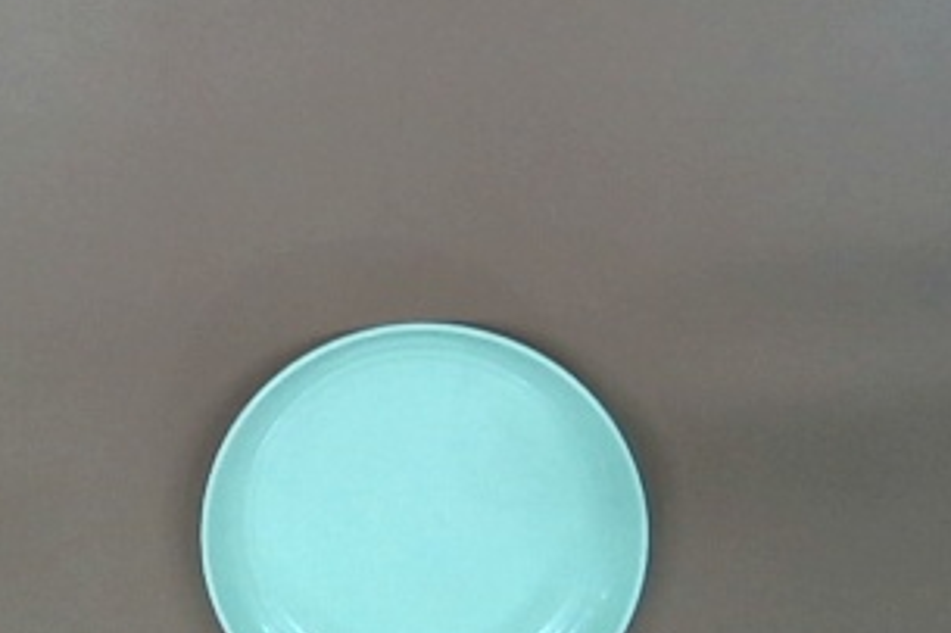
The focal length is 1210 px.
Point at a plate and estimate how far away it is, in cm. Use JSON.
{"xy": [428, 497], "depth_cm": 55.4}
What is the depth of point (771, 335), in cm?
53.9
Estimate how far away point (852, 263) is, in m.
0.53
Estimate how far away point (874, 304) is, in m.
0.54
